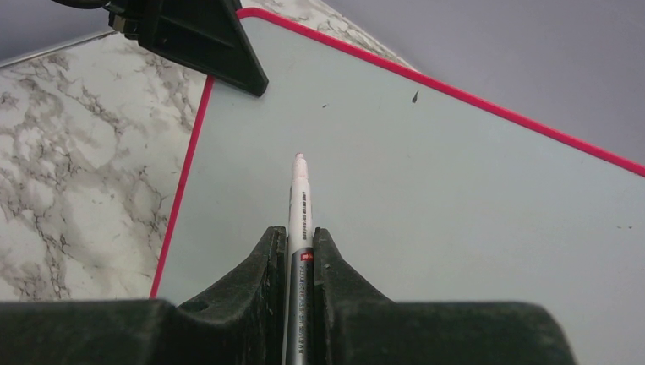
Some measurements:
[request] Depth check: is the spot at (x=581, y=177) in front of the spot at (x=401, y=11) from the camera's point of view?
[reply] Yep
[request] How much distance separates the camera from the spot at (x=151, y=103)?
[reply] 51.3 centimeters
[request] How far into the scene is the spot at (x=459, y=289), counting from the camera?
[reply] 28.3 centimeters
